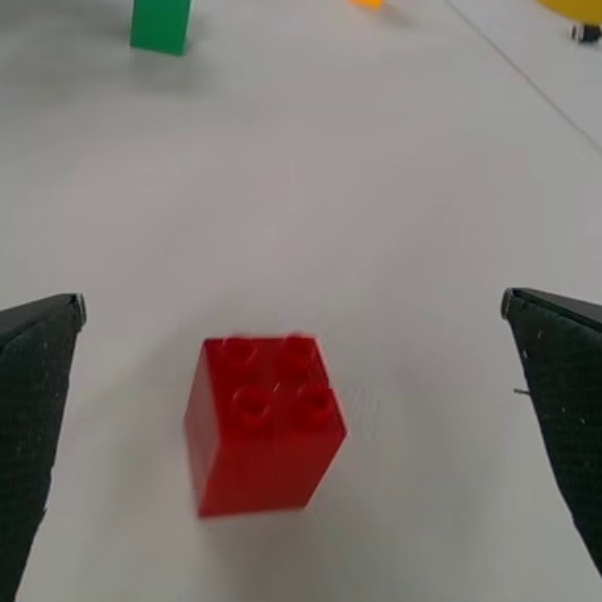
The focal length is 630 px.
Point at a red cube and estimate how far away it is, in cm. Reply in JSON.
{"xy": [263, 424], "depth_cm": 14.2}
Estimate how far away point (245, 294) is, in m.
0.23
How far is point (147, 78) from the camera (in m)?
0.33
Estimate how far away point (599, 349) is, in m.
0.08
